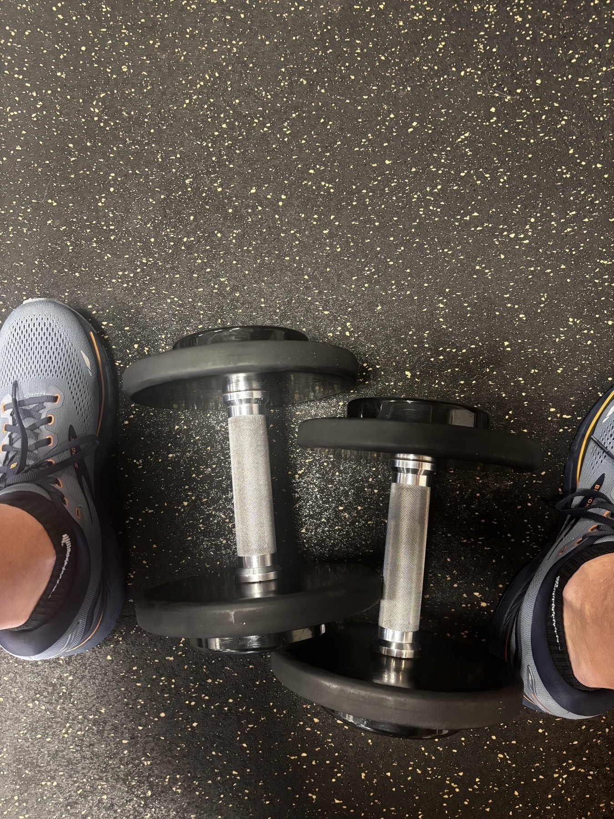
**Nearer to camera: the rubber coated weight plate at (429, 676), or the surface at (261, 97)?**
rubber coated weight plate at (429, 676)

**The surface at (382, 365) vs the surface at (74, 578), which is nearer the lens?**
surface at (74, 578)

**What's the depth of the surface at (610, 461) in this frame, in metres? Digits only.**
0.631

